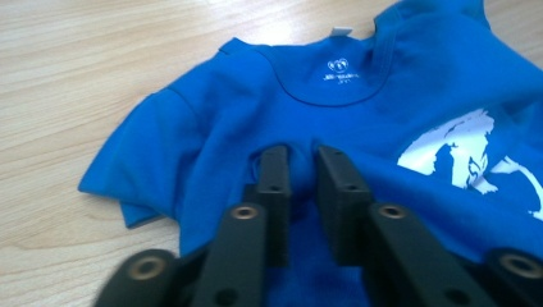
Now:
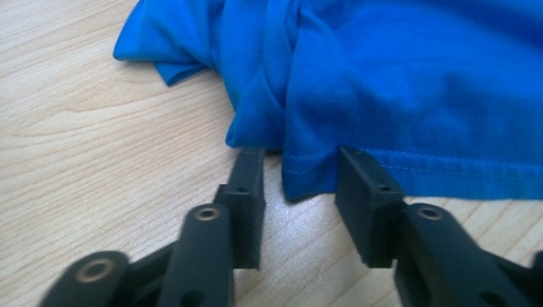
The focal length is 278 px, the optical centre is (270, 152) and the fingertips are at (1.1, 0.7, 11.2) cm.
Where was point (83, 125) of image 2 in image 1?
[25, 269]
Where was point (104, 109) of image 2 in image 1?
[54, 249]
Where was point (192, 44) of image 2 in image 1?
[157, 197]
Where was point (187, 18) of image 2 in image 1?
[157, 167]
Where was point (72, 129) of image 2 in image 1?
[11, 273]
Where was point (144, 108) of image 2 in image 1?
[97, 253]
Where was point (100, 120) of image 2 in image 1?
[45, 265]
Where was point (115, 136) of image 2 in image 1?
[56, 288]
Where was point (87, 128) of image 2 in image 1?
[28, 273]
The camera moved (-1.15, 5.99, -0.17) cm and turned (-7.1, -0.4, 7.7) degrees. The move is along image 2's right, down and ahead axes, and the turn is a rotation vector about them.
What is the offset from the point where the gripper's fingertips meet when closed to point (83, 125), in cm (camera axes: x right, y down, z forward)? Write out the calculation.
In image 1: (25, 269)
Lens distortion: small
Without the rotation = (25, 269) rotated by (7.1, 0.4, -7.7) degrees = (55, 259)
Parallax in y = 259 − 125 = 134 px
Pixels from centre = 259 − 152 = 107 px
Depth = (focal length × move down − pixels from centre × move ahead) / parallax = (278 × 5.99 − 107 × (-0.17)) / 134 = (1665.22 − (-18.19)) / 134 = 1683.41 / 134 = 12.6 cm
Right of the camera = (x − centre x) × depth / focal length = (83 − 270) × 12.6 / 278 = -8.5 cm
Down from the camera = (y − centre y) × depth / focal length = (125 − 152) × 12.6 / 278 = -1.2 cm
Offset = (right, down, depth) − fingertips = (-8.5, -1.2, 12.6) − (1.1, 0.7, 11.2) = (-9.6, -1.9, 1.4) cm
Would the fingertips close on that exact spot? no
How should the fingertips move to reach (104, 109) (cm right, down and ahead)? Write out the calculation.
In image 1: (54, 249)
Lens distortion: small
Without the rotation = (54, 249) rotated by (7.1, 0.4, -7.7) degrees = (78, 238)
Parallax in y = 238 − 109 = 129 px
Pixels from centre = 238 − 152 = 86 px
Depth = (focal length × move down − pixels from centre × move ahead) / parallax = (278 × 5.99 − 86 × (-0.17)) / 129 = (1665.22 − (-14.62)) / 129 = 1679.84 / 129 = 13.0 cm
Right of the camera = (x − centre x) × depth / focal length = (104 − 270) × 13.0 / 278 = -7.8 cm
Down from the camera = (y − centre y) × depth / focal length = (109 − 152) × 13.0 / 278 = -2.0 cm
Offset = (right, down, depth) − fingertips = (-7.8, -2.0, 13.0) − (1.1, 0.7, 11.2) = (-8.9, -2.7, 1.8) cm
Would the fingertips close on that exact spot? no
